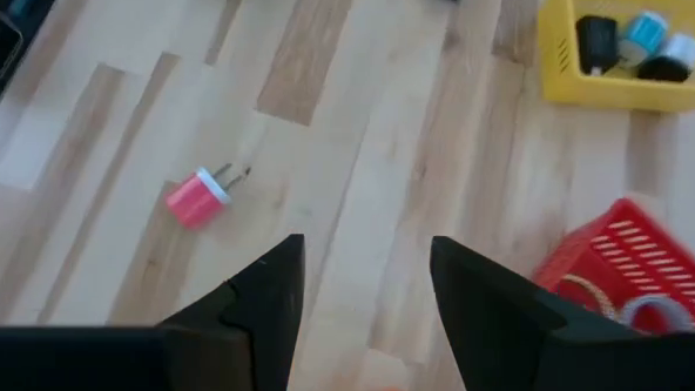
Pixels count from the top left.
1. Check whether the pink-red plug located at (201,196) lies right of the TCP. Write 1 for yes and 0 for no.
0
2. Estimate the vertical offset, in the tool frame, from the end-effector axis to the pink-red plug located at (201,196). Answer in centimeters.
Down: 4.1 cm
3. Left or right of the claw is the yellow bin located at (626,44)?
Right
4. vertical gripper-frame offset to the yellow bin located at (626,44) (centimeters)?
Up: 5.5 cm
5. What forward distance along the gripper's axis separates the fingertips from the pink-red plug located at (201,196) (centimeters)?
14.1 cm
